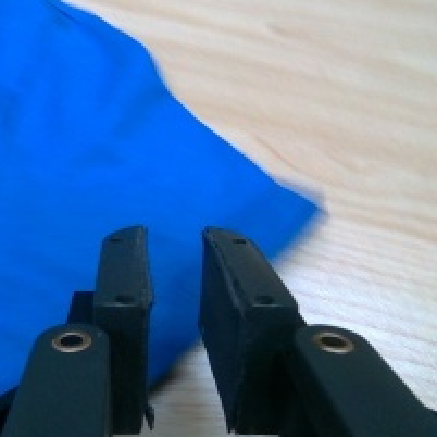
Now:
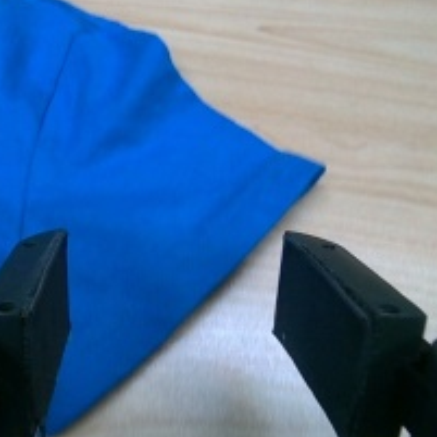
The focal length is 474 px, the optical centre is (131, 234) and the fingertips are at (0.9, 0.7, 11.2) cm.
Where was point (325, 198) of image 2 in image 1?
[327, 227]
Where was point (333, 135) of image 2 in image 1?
[342, 155]
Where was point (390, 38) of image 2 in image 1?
[409, 51]
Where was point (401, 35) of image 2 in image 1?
[420, 50]
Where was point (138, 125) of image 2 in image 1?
[118, 140]
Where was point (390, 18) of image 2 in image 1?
[410, 30]
